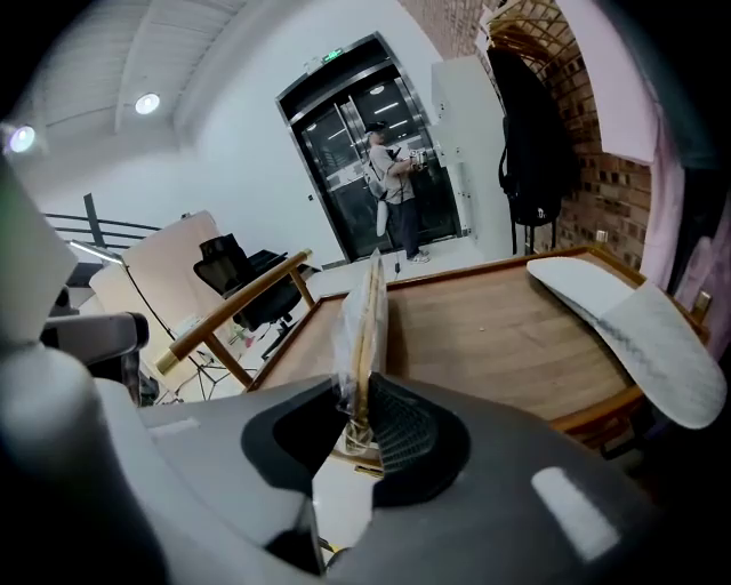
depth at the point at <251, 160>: 2.34 meters
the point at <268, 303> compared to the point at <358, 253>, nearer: The point at <268, 303>
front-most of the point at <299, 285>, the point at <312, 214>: The point at <299, 285>
